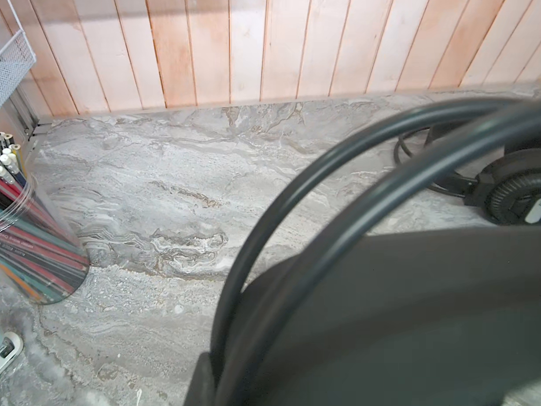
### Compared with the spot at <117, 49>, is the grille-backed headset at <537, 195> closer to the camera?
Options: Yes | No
Yes

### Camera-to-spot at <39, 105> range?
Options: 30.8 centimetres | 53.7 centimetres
53.7 centimetres

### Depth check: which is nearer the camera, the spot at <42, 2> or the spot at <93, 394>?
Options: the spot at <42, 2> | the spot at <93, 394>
the spot at <93, 394>

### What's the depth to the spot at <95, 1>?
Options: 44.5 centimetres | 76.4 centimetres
44.5 centimetres

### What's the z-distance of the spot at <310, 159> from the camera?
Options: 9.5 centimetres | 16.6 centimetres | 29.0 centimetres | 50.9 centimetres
50.9 centimetres

